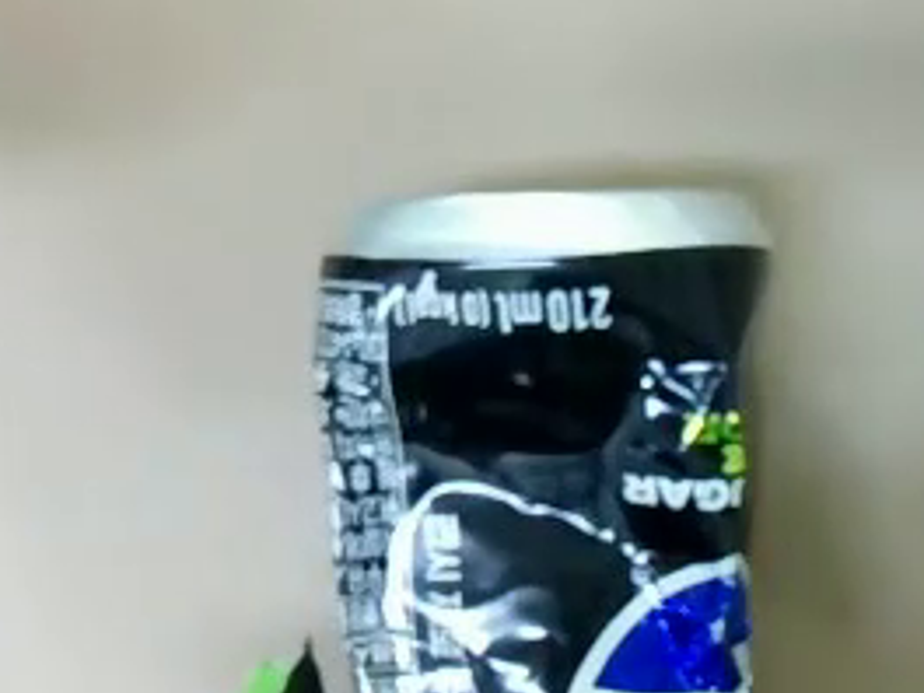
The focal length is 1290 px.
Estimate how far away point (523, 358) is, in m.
0.127
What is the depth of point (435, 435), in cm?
12.9
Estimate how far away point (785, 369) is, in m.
0.168
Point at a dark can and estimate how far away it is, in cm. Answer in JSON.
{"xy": [526, 362], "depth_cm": 12.7}
